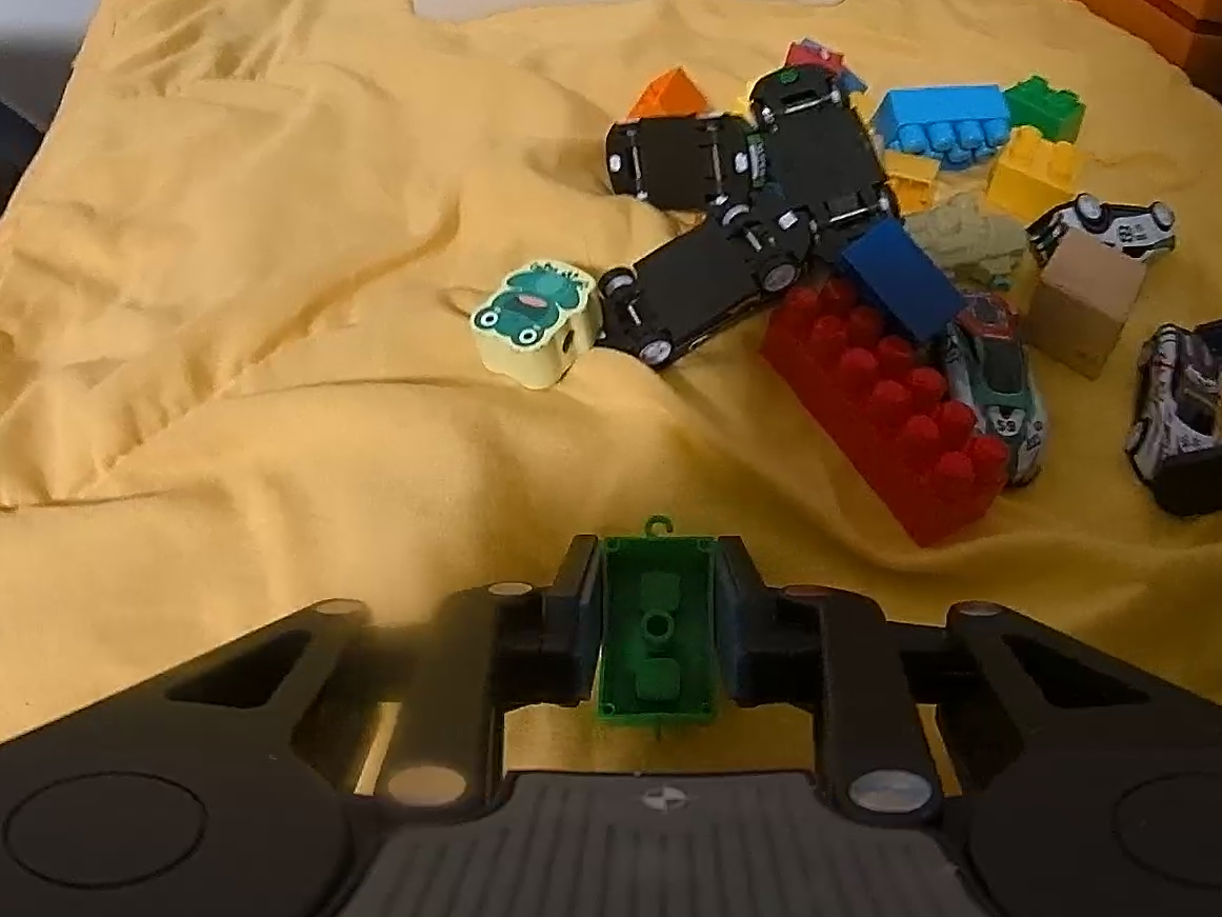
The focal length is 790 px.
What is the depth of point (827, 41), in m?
0.351
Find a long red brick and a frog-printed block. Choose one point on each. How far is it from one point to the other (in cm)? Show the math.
Long red brick: at (890, 397), depth ≈ 18.0 cm
Frog-printed block: at (535, 314), depth ≈ 19.9 cm
Offset in the image plane ≈ 8.9 cm
Depth offset = 19.9 - 18.0 = 1.9 cm
Total distance = sqrt(offset in the image plane^2 + depth offset^2) = sqrt(8.9^2 + 1.9^2) = 9.1 cm
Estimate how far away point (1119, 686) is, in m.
0.071
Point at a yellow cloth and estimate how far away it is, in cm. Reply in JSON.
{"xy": [235, 259], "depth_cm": 23.3}
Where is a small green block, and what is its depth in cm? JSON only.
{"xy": [657, 632], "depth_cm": 13.8}
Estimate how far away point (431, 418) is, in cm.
18.5
